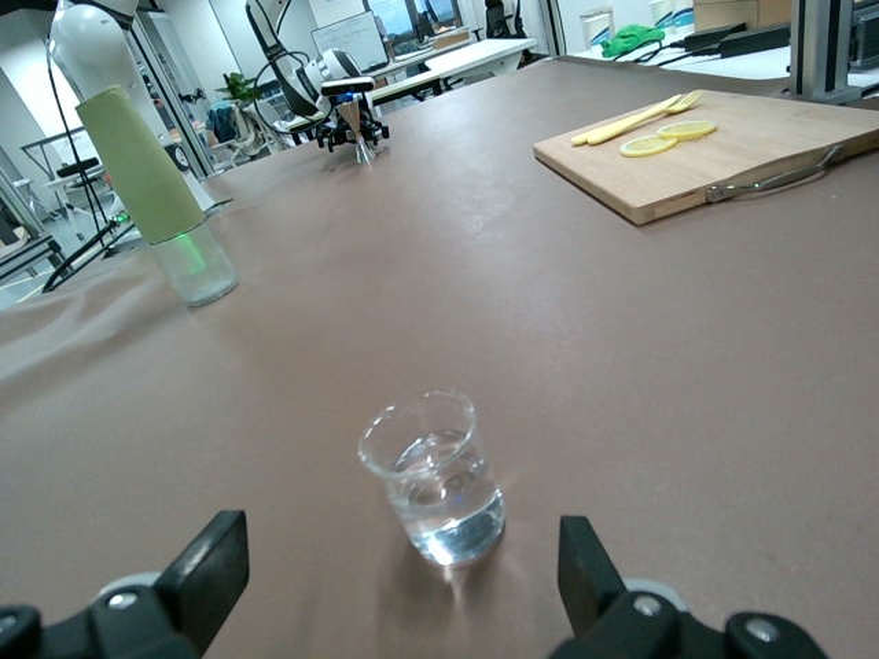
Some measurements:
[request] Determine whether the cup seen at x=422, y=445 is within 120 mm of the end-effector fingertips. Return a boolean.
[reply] True
